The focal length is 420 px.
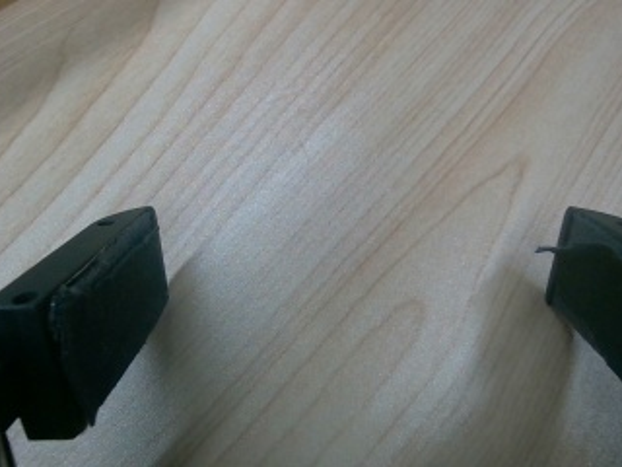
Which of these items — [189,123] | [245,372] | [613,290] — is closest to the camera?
[613,290]

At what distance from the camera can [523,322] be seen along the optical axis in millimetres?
94

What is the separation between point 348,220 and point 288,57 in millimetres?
57

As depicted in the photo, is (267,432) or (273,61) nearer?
(267,432)

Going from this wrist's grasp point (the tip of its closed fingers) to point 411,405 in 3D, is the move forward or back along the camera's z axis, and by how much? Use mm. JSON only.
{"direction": "back", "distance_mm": 23}

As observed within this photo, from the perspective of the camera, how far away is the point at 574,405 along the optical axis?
0.09 m

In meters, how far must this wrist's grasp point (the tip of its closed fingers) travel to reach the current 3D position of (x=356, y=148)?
0.03

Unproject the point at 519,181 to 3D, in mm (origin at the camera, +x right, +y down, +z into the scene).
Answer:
(55, -13, 108)

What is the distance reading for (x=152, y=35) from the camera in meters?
0.13

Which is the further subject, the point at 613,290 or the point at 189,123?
the point at 189,123

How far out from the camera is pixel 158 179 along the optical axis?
111mm

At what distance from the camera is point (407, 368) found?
0.297ft

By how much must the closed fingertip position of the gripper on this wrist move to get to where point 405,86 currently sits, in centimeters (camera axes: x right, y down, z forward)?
(1.4, -4.5, 1.0)

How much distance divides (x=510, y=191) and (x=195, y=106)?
0.292ft

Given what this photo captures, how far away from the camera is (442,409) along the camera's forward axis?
8.7 centimetres

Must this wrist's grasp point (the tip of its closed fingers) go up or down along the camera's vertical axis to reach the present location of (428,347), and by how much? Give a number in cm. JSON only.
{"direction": "down", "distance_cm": 2.3}

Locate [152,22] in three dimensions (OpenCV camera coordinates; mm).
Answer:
(-50, -67, 134)

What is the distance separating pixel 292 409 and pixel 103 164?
0.08 meters

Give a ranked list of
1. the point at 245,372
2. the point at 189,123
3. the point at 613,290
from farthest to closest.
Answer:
the point at 189,123
the point at 245,372
the point at 613,290

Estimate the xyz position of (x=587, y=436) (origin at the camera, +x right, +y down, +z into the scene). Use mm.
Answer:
(57, 42, 84)

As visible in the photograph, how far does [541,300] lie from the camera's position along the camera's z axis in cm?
9.6

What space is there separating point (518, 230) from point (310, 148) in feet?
0.19

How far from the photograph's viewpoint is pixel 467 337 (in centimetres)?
9.3

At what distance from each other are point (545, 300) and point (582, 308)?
0.057ft

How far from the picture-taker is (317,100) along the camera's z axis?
0.12 m

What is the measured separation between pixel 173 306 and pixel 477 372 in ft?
0.23
